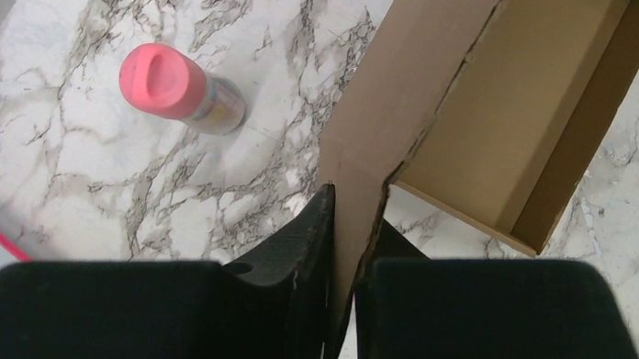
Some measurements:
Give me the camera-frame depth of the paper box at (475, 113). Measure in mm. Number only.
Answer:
353
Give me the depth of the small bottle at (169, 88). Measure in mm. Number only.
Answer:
232
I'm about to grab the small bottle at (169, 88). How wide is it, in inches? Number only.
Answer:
1.5
